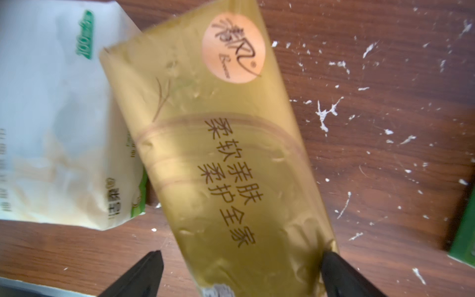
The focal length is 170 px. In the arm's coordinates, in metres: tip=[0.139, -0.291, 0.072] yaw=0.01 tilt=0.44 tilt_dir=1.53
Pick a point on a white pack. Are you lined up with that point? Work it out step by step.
White pack: pixel (73, 178)
Spot straight below the gripper: (236, 215)
Offset right in the image ~ -0.099 m
Offset up in the image ~ 0.040 m
Image right, in the arm's axes = (cos(yaw), sin(yaw)) = (cos(0.01), sin(0.01)) = (1.000, 0.010)
Image up, in the arm's axes = (-sin(yaw), cos(yaw)) = (-0.010, 1.000)
Move = offset right * image right + offset up * image up = -0.099 * (1.000, 0.010) + 0.040 * (-0.010, 1.000) = (-0.099, 0.039) m
Goal = tip + move = (0.139, -0.291) + (-0.099, 0.039) = (0.040, -0.252) m
Length of the move = sqrt((-0.099)**2 + 0.039**2) = 0.106 m
Lined up (within 0.02 m)? 0.106 >= 0.02, so no
